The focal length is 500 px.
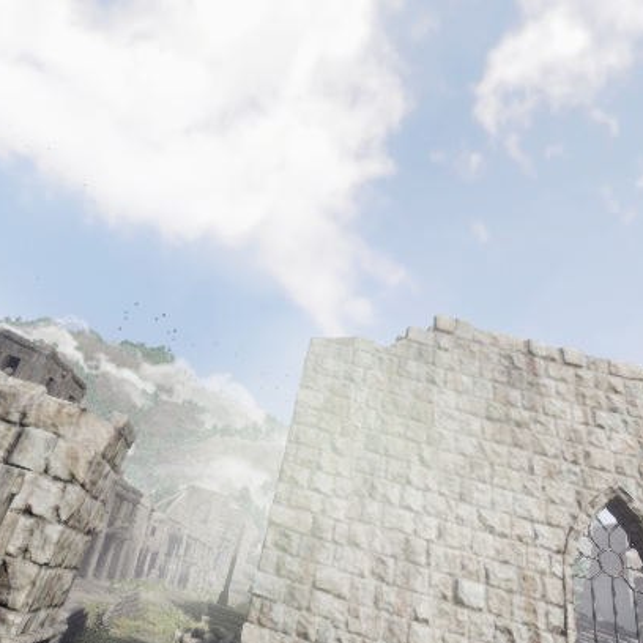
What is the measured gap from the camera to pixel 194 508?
67216 millimetres

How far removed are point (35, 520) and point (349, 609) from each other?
5292mm

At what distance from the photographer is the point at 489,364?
10977 millimetres

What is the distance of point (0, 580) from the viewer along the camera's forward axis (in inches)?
295

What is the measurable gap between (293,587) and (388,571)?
1684mm

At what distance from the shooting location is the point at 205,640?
1676cm

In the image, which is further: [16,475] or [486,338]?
[486,338]

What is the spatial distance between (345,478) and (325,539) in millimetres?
1074

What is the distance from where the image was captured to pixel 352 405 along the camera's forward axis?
979 cm

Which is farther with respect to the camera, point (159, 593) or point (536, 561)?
point (159, 593)

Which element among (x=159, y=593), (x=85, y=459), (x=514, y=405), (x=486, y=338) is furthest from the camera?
(x=159, y=593)

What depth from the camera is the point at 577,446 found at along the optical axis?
1036 centimetres

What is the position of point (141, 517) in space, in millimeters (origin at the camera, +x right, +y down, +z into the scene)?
(-14598, 15798, 40221)

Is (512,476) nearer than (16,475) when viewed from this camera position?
No

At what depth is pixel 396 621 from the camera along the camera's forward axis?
856 centimetres

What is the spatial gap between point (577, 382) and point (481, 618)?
5.06 meters

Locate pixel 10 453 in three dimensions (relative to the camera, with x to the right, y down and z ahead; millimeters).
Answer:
(-5282, 2238, 8265)

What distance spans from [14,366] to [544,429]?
2210 centimetres

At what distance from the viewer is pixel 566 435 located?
411 inches

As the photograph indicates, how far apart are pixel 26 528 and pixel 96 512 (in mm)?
2214

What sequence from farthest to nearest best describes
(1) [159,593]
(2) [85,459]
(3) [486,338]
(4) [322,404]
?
(1) [159,593], (3) [486,338], (4) [322,404], (2) [85,459]

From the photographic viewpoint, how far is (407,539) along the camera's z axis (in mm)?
9147

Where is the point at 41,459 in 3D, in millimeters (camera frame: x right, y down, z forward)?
(-4711, 2325, 8241)
